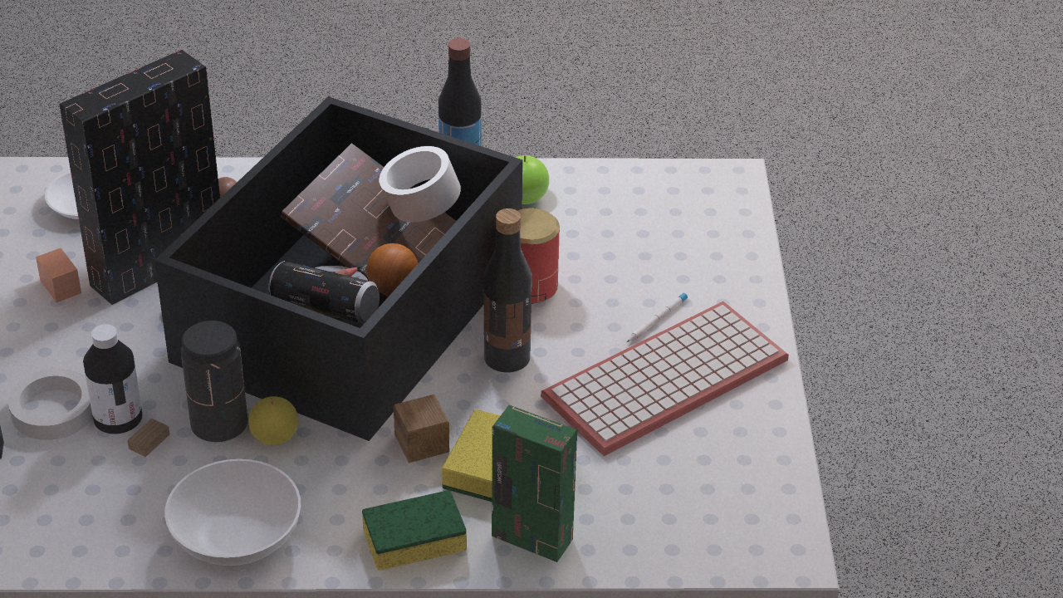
**the depth at the spot at pixel (x=464, y=205)?
A) 0.45 metres
B) 1.49 metres
C) 2.71 metres
D) 0.82 metres**
C)

**Is distance camera to the can at (x=325, y=291) smaller than 5 metres?
A) No
B) Yes**
B)

**How far off is the box at (x=139, y=168) from whoever took this picture?
A) 2.56 metres
B) 12.03 metres
C) 5.55 metres**
A)

